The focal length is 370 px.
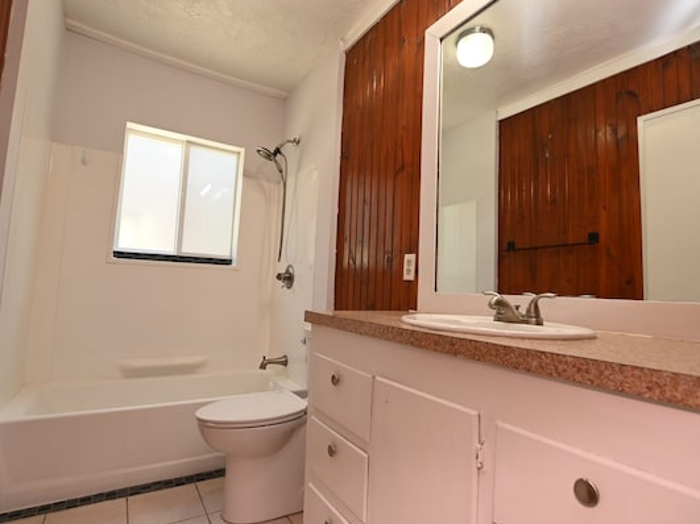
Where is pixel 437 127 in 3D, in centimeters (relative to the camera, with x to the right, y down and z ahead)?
(38, -59, 161)

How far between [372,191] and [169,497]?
181cm

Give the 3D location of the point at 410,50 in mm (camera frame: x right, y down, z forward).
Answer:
(289, -1010, 1774)

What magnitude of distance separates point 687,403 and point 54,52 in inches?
116

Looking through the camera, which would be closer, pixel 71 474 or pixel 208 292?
pixel 71 474

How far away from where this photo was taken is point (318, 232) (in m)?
2.34

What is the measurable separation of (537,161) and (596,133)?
0.64ft

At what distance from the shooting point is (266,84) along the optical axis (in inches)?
114

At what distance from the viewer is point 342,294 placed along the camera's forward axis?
2.12 metres

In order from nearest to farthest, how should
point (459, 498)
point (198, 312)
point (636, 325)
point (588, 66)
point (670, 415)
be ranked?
point (670, 415), point (459, 498), point (636, 325), point (588, 66), point (198, 312)

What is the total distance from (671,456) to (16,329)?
2536 millimetres

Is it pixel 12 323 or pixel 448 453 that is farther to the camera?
pixel 12 323

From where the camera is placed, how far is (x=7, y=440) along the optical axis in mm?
1626

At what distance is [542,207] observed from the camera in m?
1.27

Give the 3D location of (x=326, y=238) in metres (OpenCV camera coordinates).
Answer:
(-0.14, -0.14, 2.26)

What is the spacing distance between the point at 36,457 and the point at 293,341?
1.38m

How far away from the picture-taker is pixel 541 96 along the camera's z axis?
130cm

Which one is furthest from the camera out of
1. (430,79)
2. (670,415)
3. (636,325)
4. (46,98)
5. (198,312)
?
(198,312)

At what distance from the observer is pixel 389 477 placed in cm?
87

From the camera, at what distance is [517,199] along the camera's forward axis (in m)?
1.35

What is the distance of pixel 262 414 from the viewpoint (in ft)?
5.39

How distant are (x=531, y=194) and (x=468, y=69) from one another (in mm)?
632

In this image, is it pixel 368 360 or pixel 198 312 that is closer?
pixel 368 360
